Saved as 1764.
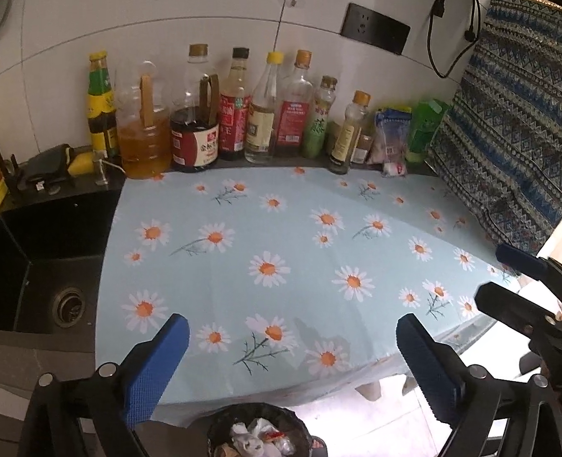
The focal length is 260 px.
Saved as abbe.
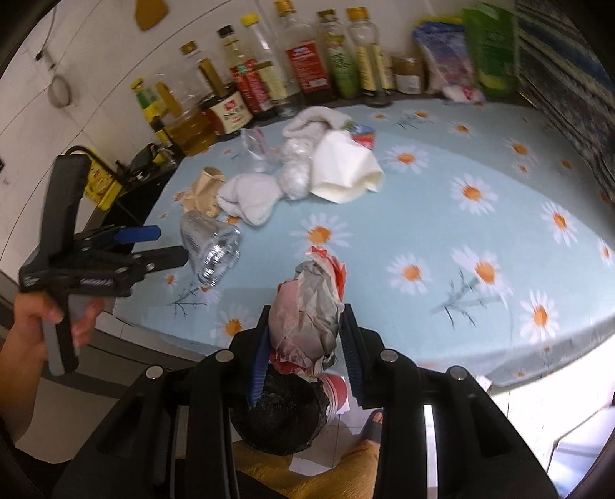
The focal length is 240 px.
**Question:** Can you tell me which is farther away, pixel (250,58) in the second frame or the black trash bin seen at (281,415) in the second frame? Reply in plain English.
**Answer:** Of pixel (250,58) in the second frame and the black trash bin seen at (281,415) in the second frame, the more distant from the viewpoint is the black trash bin seen at (281,415) in the second frame.

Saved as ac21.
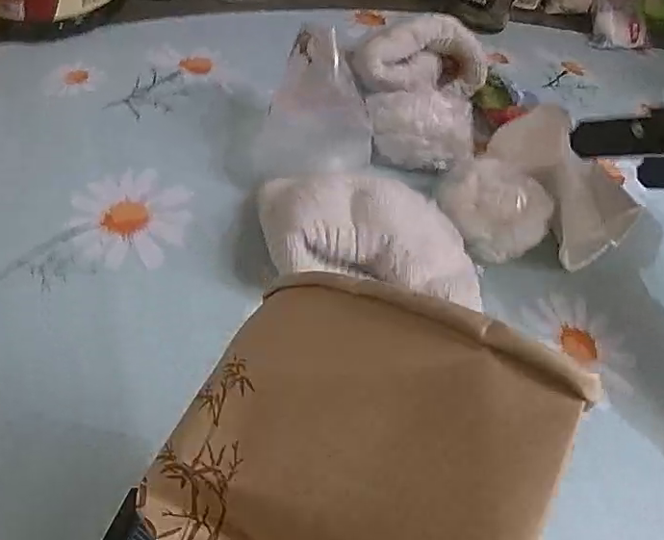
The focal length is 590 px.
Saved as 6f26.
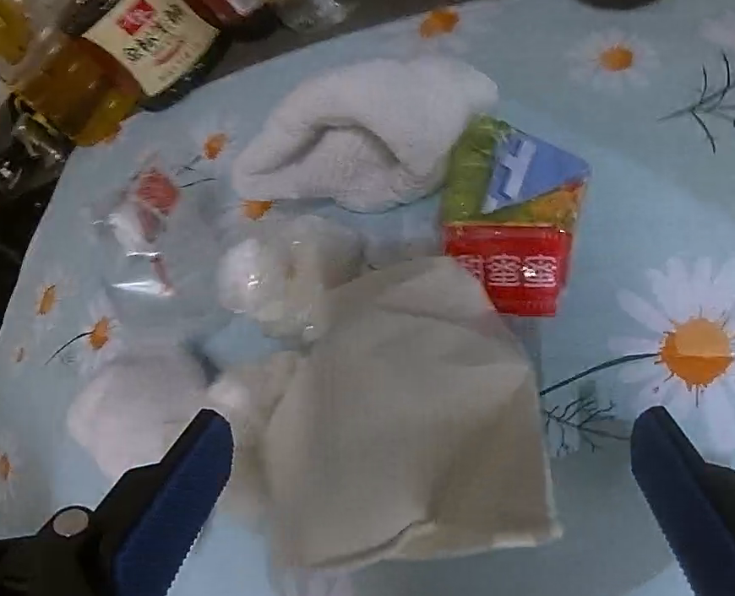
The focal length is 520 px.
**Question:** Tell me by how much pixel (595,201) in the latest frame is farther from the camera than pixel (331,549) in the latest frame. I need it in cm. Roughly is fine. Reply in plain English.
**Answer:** The depth of pixel (595,201) in the latest frame minus the depth of pixel (331,549) in the latest frame comes out to 4 cm.

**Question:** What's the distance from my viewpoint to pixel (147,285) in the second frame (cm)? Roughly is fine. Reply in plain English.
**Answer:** In camera coordinates, pixel (147,285) in the second frame has a depth of 31 cm.

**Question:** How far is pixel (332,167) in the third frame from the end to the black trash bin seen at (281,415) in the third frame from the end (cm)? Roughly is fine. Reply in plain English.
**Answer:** Pixel (332,167) in the third frame from the end and the black trash bin seen at (281,415) in the third frame from the end sit about 63 cm from each other.

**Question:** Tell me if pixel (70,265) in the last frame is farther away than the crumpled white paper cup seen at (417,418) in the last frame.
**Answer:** yes

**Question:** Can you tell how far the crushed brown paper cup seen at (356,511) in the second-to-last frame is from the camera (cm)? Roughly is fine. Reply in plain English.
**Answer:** The depth of the crushed brown paper cup seen at (356,511) in the second-to-last frame is 7 cm.

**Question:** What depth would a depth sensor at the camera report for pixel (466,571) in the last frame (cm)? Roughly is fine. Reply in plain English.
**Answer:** Pixel (466,571) in the last frame appears at a camera distance of 14 cm.

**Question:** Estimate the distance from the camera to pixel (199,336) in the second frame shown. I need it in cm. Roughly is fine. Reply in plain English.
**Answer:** Pixel (199,336) in the second frame shown has a depth from the camera of 24 cm.

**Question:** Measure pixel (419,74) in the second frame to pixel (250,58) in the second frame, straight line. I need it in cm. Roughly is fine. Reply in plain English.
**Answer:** From pixel (419,74) in the second frame to pixel (250,58) in the second frame it is 33 cm.

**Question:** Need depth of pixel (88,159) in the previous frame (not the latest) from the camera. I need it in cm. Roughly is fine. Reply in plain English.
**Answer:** Pixel (88,159) in the previous frame (not the latest) appears at a camera distance of 29 cm.

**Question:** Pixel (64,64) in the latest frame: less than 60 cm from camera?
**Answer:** yes

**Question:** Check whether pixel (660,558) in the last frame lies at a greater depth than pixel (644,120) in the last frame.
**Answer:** no

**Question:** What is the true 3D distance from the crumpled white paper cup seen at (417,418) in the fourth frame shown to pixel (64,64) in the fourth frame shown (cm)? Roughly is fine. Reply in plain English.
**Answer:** The direct distance between the crumpled white paper cup seen at (417,418) in the fourth frame shown and pixel (64,64) in the fourth frame shown works out to 42 cm.

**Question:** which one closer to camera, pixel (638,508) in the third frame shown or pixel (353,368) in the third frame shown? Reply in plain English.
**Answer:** Comparing pixel (638,508) in the third frame shown and pixel (353,368) in the third frame shown, the smaller distance from the camera belongs to pixel (353,368) in the third frame shown.

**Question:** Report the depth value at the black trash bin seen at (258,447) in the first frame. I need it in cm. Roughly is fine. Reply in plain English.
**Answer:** The camera is separated from the black trash bin seen at (258,447) in the first frame by 43 cm.

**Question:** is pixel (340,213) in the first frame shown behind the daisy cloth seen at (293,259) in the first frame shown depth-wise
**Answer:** yes

